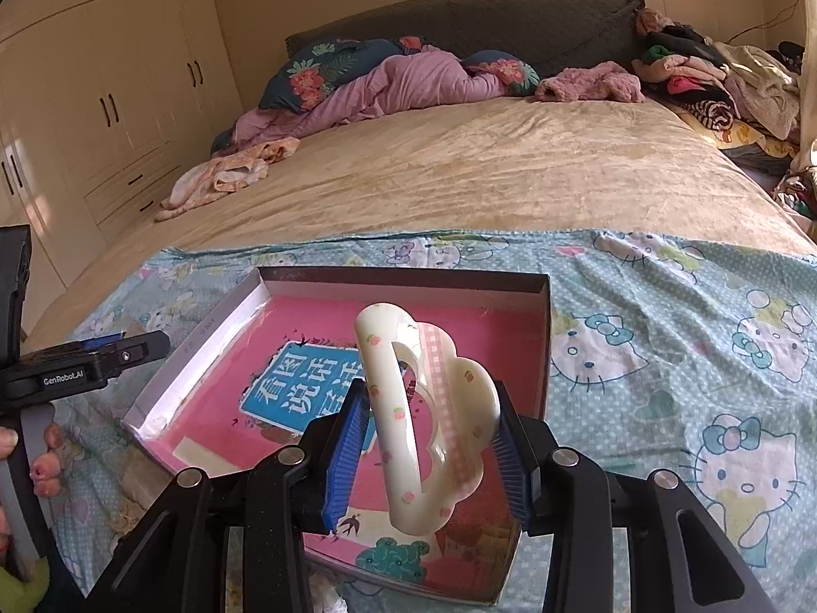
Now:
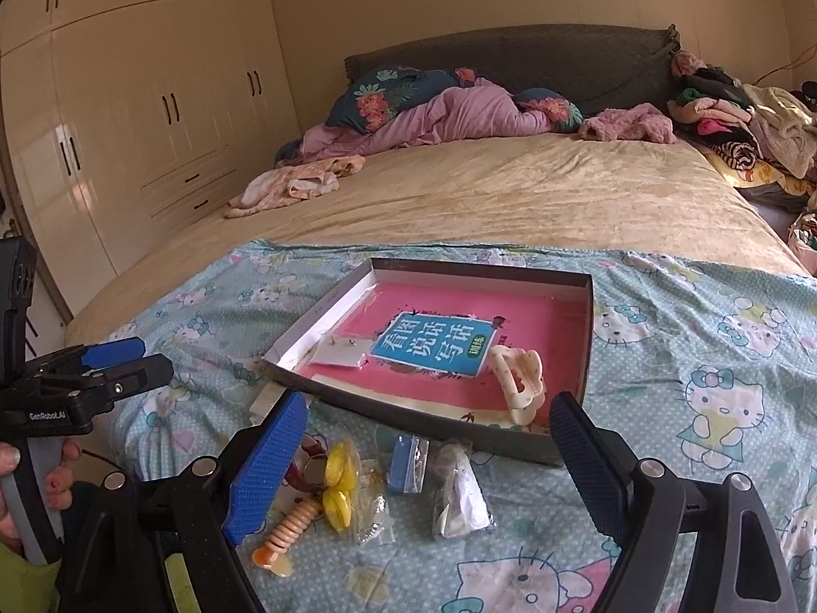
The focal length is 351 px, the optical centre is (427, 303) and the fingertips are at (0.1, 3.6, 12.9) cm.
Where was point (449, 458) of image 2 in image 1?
[315, 596]
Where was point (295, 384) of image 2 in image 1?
[151, 456]
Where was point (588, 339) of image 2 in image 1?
[543, 378]
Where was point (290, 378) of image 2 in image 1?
[145, 449]
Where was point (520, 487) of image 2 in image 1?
out of view
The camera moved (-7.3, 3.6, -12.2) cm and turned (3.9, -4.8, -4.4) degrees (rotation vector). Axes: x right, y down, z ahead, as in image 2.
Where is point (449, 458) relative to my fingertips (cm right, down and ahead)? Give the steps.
Same point in image 1: (315, 596)
Lens distortion: too large to triangulate
Depth ~ 23.7 cm
Right of the camera ~ 1.6 cm
Down from the camera ~ 11.2 cm
Offset = (right, down, depth) - fingertips = (1.6, 11.2, 23.7) - (0.1, 3.6, 12.9) = (1.5, 7.6, 10.8) cm
Between the fingers? no
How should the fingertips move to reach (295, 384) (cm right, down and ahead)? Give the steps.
Same point in image 1: (151, 456)
Lens distortion: too large to triangulate
Depth ~ 32.0 cm
Right of the camera ~ -13.0 cm
Down from the camera ~ 7.9 cm
Offset = (right, down, depth) - fingertips = (-13.0, 7.9, 32.0) - (0.1, 3.6, 12.9) = (-13.1, 4.3, 19.1) cm
Between the fingers? no
